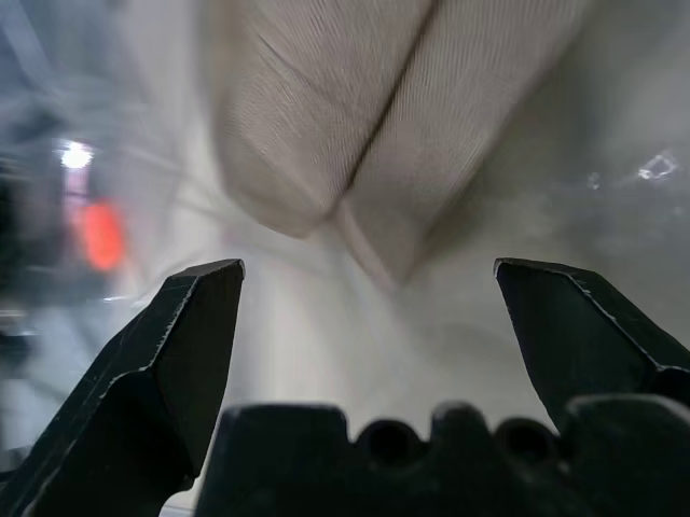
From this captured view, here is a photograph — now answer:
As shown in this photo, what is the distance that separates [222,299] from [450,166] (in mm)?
58

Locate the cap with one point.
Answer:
(378, 119)

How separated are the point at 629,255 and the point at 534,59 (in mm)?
54

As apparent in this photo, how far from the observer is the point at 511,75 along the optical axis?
0.077 m

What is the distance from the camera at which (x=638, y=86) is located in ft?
0.312

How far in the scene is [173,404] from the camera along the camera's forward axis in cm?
6.2

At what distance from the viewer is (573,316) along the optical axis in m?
0.074

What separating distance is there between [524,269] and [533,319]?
0.42 inches

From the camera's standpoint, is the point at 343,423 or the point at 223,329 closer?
the point at 343,423

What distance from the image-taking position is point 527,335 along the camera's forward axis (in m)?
0.090

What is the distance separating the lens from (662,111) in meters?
0.093

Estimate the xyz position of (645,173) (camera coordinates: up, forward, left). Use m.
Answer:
(0.019, 0.096, -0.070)

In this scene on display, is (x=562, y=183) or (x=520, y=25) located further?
(x=562, y=183)

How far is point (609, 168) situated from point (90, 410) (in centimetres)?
11.5

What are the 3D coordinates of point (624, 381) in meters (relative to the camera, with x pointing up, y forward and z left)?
(-0.019, 0.064, -0.044)

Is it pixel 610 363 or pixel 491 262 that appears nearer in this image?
pixel 610 363

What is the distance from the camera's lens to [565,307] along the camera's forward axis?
0.076 metres

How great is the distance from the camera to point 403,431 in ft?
0.190
